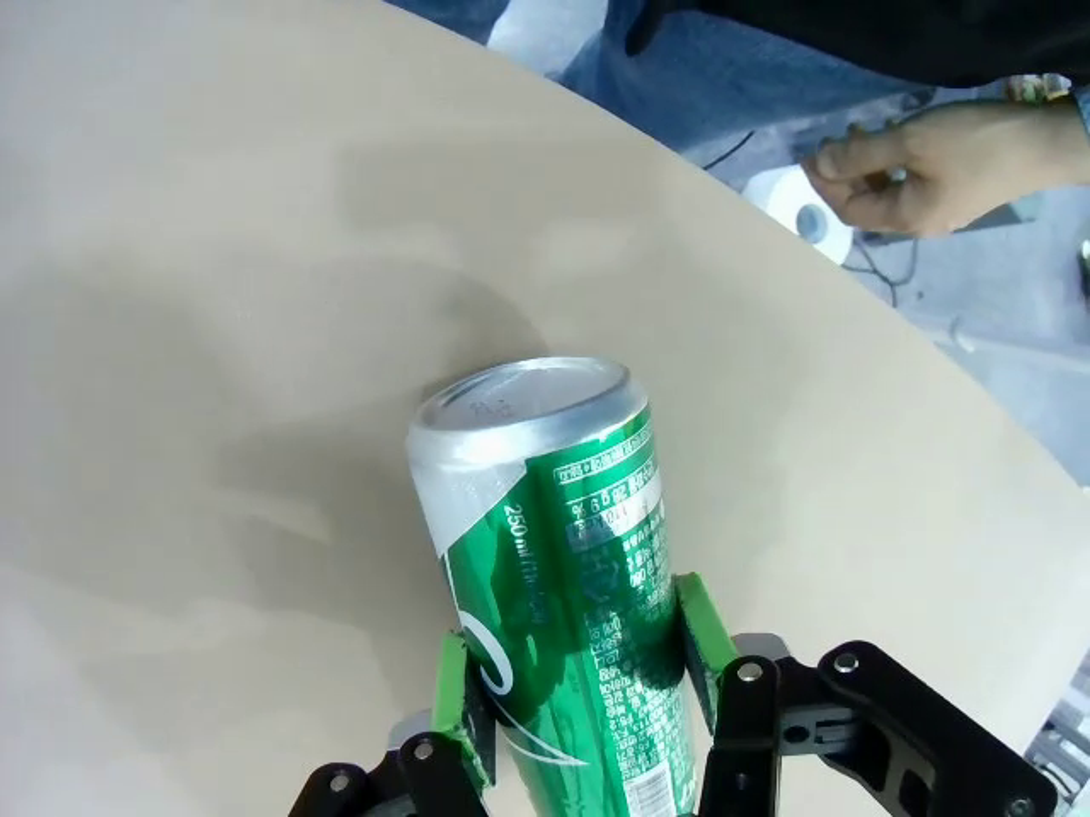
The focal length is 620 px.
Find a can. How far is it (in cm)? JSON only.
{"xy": [532, 455], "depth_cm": 10.6}
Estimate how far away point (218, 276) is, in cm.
11.9
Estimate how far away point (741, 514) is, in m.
0.185
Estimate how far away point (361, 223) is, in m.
0.125
